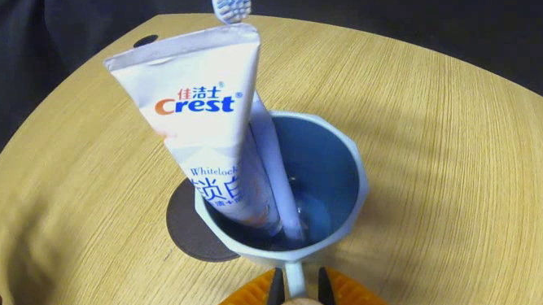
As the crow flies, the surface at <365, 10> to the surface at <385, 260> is 41.4 cm.
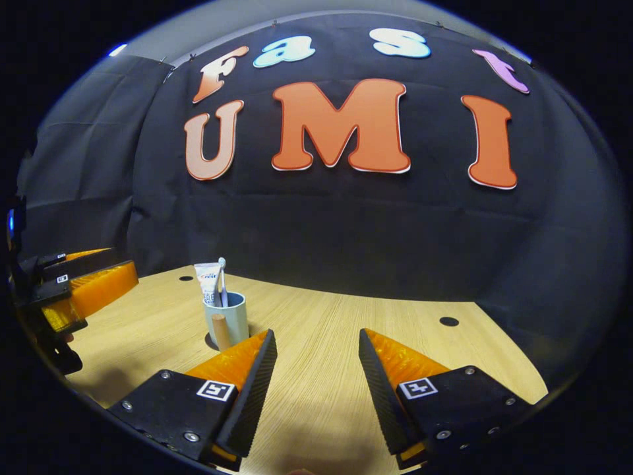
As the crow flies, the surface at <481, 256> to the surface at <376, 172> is 33.1 cm.
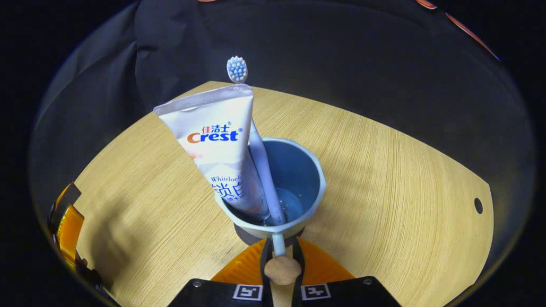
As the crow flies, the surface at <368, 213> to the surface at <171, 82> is 81.8 cm.
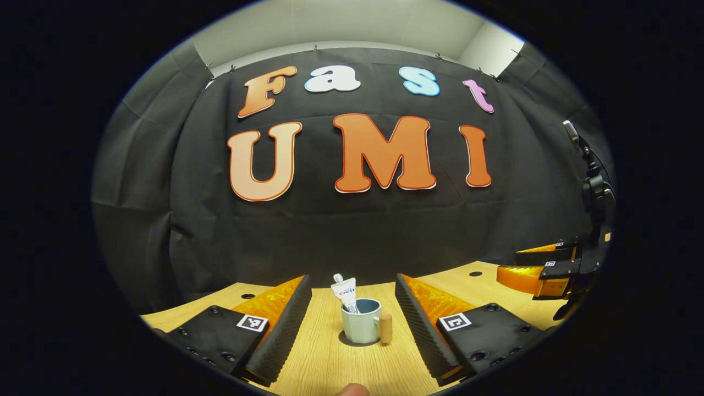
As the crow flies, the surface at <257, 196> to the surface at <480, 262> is 104.0 cm.
